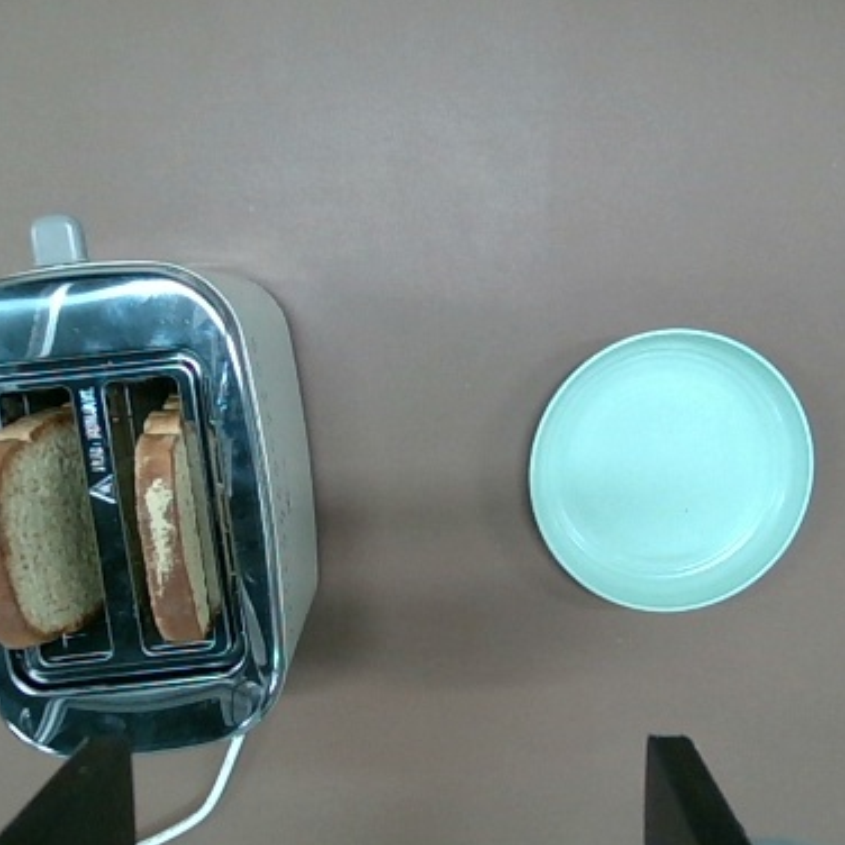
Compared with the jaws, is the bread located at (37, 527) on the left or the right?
left
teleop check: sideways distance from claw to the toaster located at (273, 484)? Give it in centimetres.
8.1 centimetres left
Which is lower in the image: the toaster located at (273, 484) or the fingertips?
the fingertips
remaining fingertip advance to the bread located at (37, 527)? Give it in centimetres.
about 24.2 centimetres
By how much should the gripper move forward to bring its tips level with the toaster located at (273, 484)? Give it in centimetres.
about 29.0 centimetres
